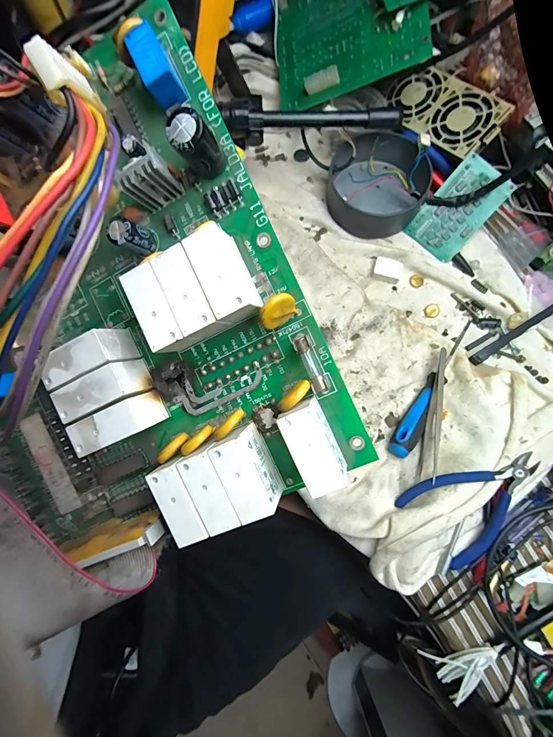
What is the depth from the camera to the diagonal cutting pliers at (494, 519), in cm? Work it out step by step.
Edge pixels: (395, 505), (538, 464)
True span across the view: about 13.1 cm
Span in the image = sqrt((538 - 395)^2 + (505 - 464)^2) = 149 px
Focal length: about 340 px
Distance = focal length * true span / span in the image = 340 * 13.1 / 149 = 29.9 cm
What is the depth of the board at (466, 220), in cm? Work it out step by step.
Edge pixels: (495, 168), (424, 249)
True span across the view: about 11.7 cm
Span in the image = sqrt((495 - 424)^2 + (249 - 168)^2) = 108 px
Distance = focal length * true span / span in the image = 340 * 11.7 / 108 = 36.8 cm
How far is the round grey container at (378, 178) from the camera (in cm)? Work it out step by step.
Edge pixels: (378, 131), (378, 239)
True span across the view: about 11.9 cm
Span in the image = 239 - 131 = 108 px
Distance = focal length * true span / span in the image = 340 * 11.9 / 108 = 37.5 cm
